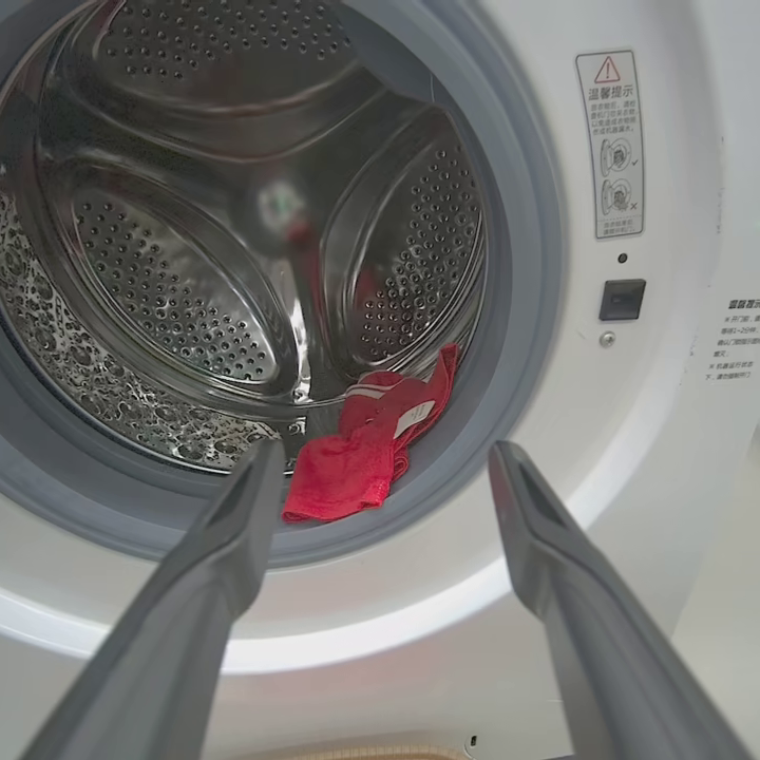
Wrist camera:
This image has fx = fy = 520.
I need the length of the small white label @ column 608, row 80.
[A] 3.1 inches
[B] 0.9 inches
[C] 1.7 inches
[A] 3.1 inches

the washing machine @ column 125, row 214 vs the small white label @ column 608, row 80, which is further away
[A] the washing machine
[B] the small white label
[A] the washing machine

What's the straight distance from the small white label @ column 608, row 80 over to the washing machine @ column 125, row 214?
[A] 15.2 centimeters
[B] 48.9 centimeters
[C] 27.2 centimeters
[B] 48.9 centimeters

